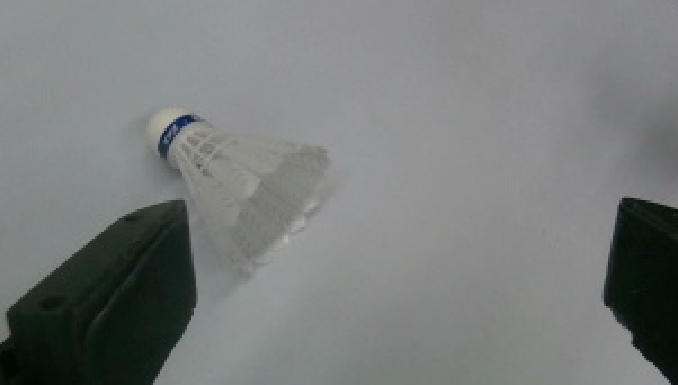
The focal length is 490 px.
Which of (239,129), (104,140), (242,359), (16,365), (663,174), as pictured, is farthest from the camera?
(663,174)

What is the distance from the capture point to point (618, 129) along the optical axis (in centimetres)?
34.3

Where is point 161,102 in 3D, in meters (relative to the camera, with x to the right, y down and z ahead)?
(-0.089, -0.045, 0.247)

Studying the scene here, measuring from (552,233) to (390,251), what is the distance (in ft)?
0.351

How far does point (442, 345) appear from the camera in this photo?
236mm

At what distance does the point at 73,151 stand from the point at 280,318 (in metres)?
0.120

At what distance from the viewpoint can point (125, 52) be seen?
0.252m

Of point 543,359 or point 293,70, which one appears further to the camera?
point 293,70

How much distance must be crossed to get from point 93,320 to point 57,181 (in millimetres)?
179

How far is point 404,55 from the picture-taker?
31.0cm

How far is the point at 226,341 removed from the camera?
208 millimetres

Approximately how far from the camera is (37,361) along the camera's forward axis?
0.062 meters

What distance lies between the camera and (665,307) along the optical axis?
0.254 ft

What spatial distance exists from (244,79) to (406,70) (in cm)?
10.2

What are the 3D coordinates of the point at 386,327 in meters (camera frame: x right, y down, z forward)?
(0.023, 0.064, 0.231)

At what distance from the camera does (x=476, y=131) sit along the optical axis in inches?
11.84

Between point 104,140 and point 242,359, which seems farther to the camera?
point 104,140

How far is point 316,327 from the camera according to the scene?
0.728 ft

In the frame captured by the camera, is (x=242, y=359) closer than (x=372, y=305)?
Yes

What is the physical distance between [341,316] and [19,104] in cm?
17.6

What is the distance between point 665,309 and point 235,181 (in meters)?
0.144

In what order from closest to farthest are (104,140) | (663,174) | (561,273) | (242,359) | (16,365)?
(16,365) → (242,359) → (104,140) → (561,273) → (663,174)

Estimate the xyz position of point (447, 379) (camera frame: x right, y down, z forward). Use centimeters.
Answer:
(5.1, 8.8, 22.9)
